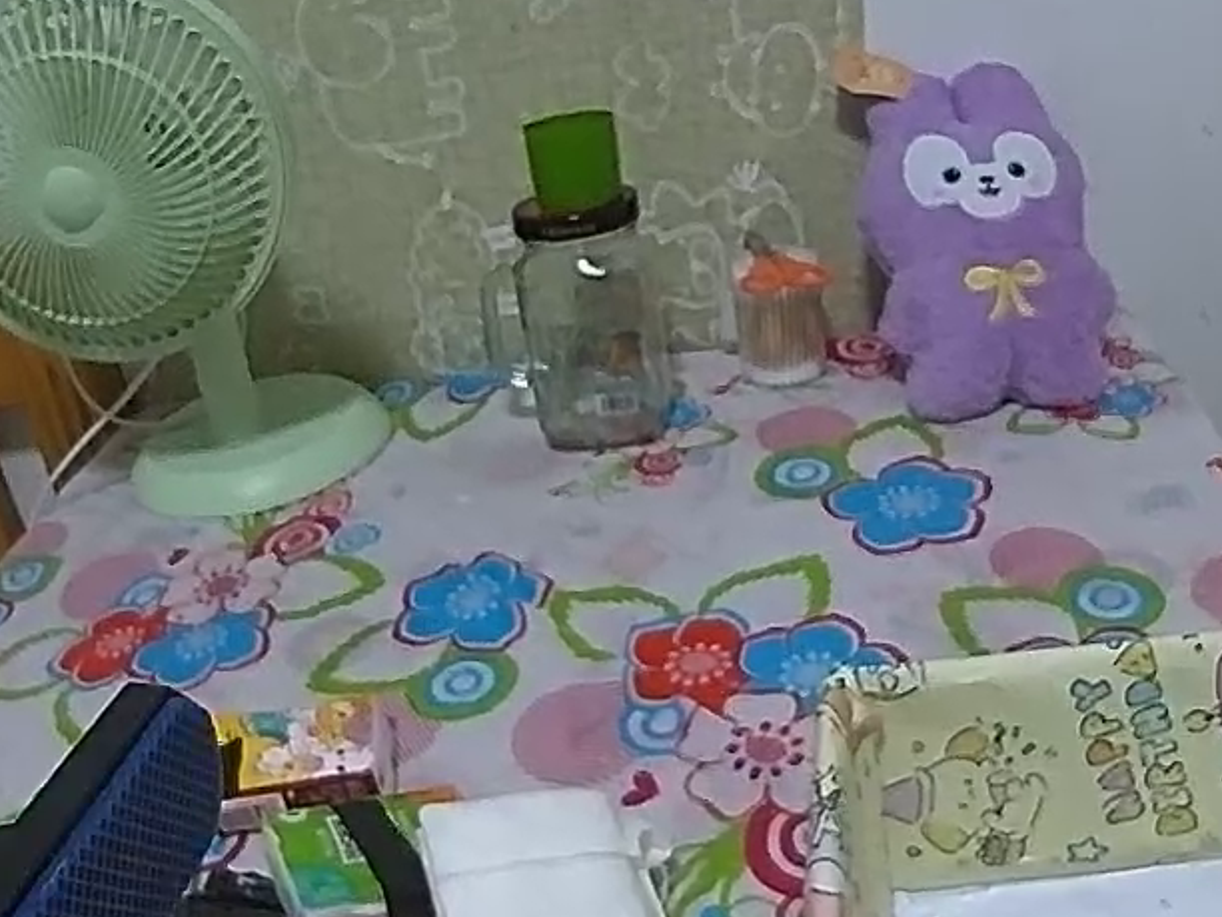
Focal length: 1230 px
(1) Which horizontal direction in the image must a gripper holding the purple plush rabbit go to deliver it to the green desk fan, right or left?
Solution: left
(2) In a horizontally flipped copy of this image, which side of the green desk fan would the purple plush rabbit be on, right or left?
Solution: left
